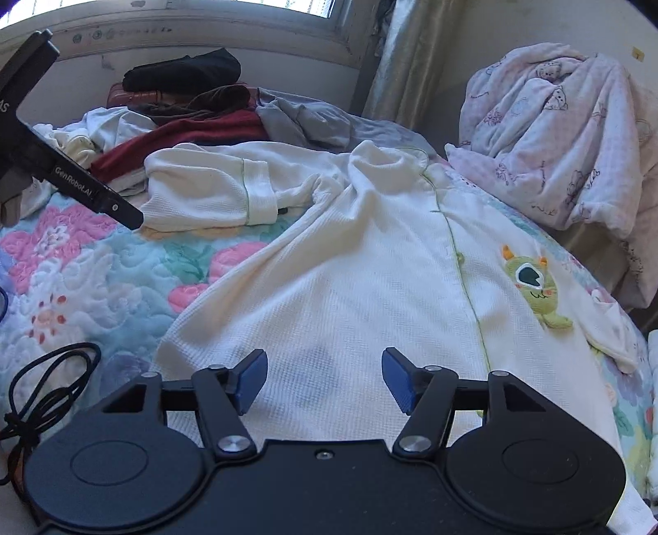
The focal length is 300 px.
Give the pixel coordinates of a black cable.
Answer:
(41, 387)

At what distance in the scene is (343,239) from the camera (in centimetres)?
33.3

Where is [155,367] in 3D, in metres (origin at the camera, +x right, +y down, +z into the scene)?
(-0.115, 0.055, 0.179)

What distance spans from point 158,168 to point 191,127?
116 mm

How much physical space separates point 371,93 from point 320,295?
113.0cm

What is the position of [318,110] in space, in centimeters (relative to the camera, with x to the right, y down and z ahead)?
(-1.4, -36.3, 56.2)

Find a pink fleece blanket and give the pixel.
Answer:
(576, 144)

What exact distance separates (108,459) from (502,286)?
1.210ft

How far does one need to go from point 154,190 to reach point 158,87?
1.630 feet

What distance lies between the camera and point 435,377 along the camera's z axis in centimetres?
8.9

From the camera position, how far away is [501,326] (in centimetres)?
28.1

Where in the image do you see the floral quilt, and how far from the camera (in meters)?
(82, 280), 0.213 meters

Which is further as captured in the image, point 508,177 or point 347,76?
point 347,76

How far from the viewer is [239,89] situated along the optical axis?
1.447 ft

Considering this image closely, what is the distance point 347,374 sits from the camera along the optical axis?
0.711 feet

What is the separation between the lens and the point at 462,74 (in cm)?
103.8

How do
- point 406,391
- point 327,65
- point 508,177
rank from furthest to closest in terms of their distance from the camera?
point 327,65 > point 508,177 > point 406,391

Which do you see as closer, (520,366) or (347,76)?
(520,366)

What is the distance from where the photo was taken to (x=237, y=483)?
1.83 inches

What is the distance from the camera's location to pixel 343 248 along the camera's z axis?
12.94 inches
